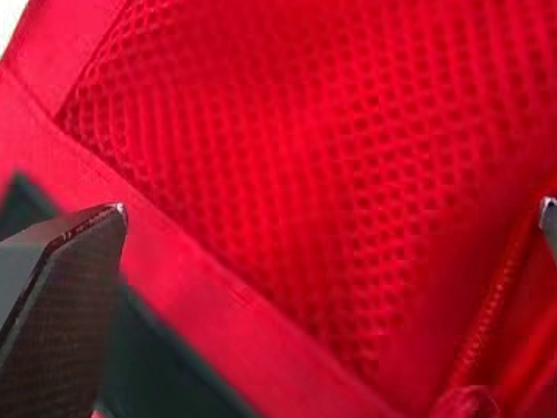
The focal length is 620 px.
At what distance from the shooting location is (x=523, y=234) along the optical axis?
0.10m

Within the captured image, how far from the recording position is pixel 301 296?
0.12 m

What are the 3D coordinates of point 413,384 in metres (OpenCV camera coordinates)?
(0.023, 0.030, 0.108)

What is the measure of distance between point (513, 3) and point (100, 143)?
95 mm

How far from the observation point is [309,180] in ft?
0.39

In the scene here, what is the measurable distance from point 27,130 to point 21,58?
0.068 ft

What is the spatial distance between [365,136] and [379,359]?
0.130 feet

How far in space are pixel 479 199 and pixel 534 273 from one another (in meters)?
0.01

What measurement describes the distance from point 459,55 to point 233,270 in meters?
0.06

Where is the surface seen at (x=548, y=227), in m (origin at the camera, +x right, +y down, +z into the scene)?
(0.041, 0.003, 0.092)

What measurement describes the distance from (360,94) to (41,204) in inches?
3.41

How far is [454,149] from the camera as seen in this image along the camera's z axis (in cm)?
10.2

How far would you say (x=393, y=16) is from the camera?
0.11m

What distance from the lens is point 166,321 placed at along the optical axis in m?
0.13

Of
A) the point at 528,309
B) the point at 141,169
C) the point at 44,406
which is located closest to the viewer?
the point at 44,406

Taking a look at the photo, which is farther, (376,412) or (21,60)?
(21,60)

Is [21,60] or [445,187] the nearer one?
[445,187]

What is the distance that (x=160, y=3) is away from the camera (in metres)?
0.14

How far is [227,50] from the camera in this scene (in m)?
0.13

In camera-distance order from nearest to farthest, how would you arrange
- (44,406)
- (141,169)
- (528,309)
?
1. (44,406)
2. (528,309)
3. (141,169)

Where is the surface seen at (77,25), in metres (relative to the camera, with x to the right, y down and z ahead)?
(-0.051, -0.046, 0.152)

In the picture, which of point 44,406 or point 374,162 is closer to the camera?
point 44,406

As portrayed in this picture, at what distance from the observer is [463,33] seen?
105 millimetres
